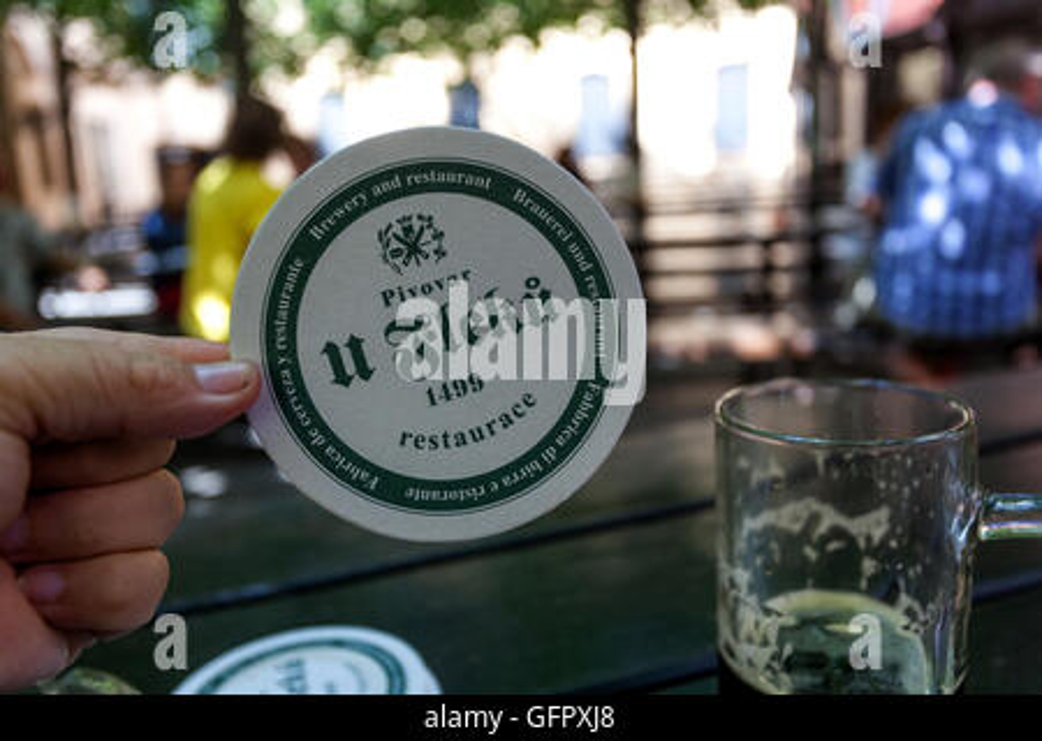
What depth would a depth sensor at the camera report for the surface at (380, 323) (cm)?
35.4 cm.
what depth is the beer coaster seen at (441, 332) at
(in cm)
35.5 cm.
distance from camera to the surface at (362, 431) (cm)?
36.1 cm.
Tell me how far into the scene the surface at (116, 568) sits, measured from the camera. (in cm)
35.9 cm.
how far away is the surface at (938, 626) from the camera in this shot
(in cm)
36.8 cm.
